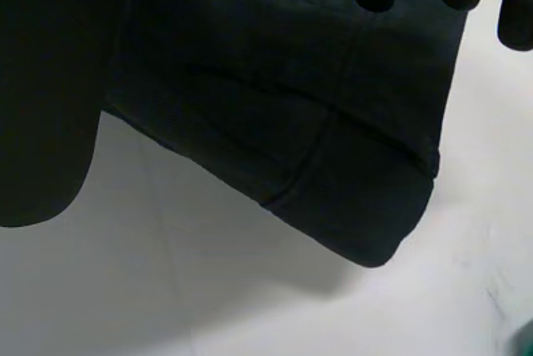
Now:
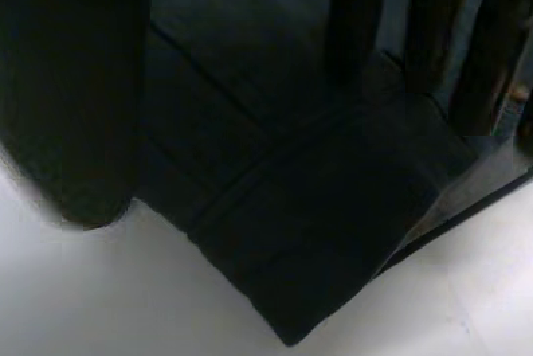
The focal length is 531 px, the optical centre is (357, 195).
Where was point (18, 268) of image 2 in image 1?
out of view
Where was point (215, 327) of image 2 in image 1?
out of view
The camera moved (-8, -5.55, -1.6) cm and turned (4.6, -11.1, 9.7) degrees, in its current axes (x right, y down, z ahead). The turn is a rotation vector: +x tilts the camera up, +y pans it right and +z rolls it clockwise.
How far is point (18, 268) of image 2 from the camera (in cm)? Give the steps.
Match in image 1: out of view, so can't triangulate
Depth by eye ~ 11.7 cm
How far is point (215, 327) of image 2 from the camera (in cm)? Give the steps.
Match in image 1: out of view, so can't triangulate
Depth by eye ~ 13.4 cm
